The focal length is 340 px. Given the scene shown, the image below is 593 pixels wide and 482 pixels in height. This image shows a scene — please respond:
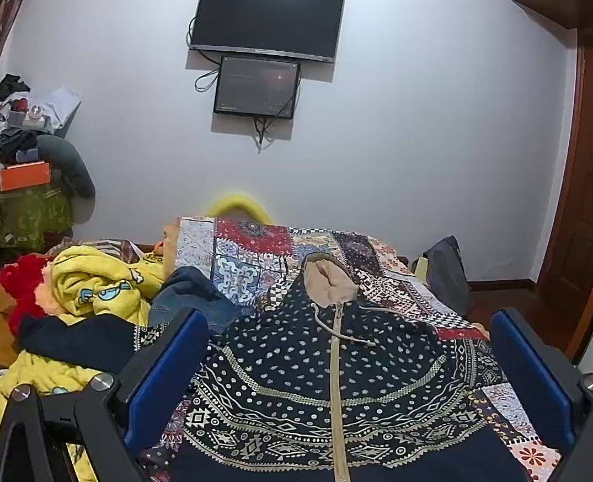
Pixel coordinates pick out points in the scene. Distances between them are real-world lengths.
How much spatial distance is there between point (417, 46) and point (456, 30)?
0.934 ft

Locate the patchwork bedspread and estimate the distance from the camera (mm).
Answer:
(266,256), 944 mm

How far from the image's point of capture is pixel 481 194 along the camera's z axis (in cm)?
180.9

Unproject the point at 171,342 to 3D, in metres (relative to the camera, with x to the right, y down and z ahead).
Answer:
(-0.040, 0.032, 0.100)

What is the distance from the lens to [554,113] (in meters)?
1.667

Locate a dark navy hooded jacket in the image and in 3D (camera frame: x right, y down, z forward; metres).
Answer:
[348, 400], at (0.066, 0.224, 0.433)

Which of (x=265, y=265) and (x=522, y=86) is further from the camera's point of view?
(x=522, y=86)

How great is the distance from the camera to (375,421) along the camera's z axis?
0.389 meters

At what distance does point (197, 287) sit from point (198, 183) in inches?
40.32

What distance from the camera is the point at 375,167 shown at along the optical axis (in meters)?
1.694

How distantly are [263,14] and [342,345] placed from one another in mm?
1469

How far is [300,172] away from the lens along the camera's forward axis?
1669mm

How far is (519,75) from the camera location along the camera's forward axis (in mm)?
1568

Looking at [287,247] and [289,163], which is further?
[289,163]

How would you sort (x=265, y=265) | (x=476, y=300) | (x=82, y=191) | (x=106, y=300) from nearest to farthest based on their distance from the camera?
(x=106, y=300)
(x=265, y=265)
(x=82, y=191)
(x=476, y=300)

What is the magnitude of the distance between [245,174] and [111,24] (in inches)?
44.03

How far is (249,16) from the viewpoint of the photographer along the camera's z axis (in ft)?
4.336

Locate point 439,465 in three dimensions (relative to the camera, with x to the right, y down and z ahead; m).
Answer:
(0.141, 0.247, 0.281)

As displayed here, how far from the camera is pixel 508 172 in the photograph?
5.832 ft
